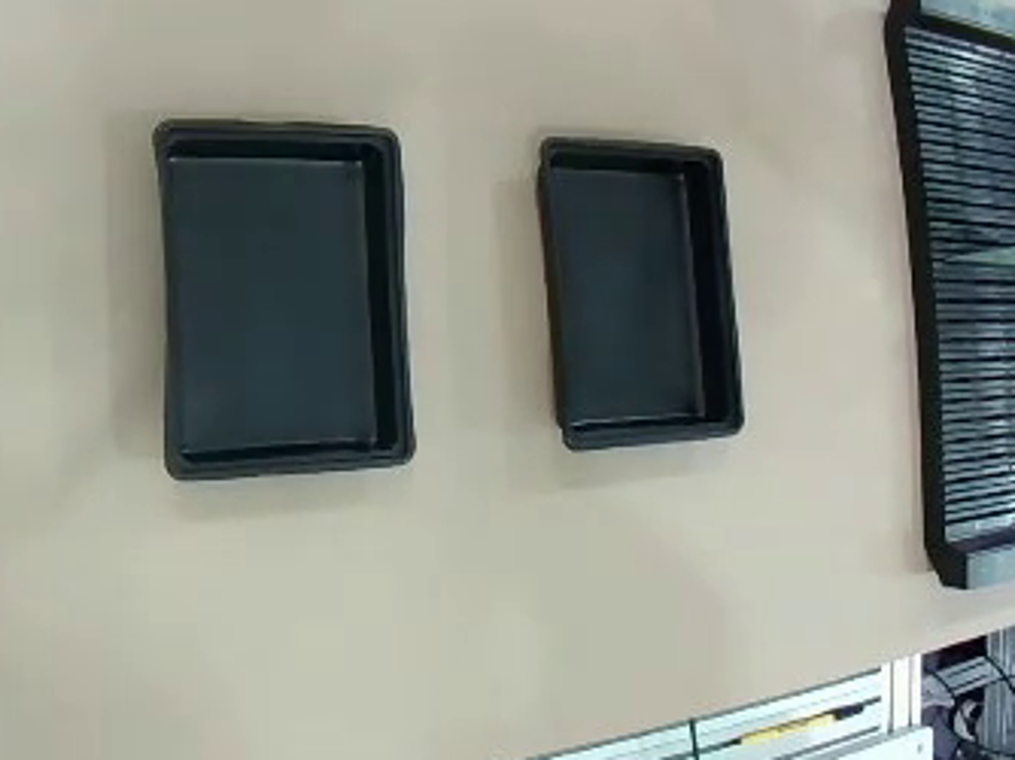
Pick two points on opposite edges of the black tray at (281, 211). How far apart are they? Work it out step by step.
Physical span ~ 13.0 cm
Edge pixels: (169, 301), (403, 294)
Span in the image = sqrt((403 - 169)**2 + (301 - 294)**2) = 234 px
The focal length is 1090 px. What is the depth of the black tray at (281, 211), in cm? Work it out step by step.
Depth = focal length * physical span / span in the image = 1090 * 13.0 / 234 = 60.6 cm
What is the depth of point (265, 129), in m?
0.56
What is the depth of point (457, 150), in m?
0.64
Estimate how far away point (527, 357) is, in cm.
66.4
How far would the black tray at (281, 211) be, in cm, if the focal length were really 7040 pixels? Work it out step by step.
Depth = focal length * physical span / span in the image = 7040 * 13.0 / 234 = 391.1 cm
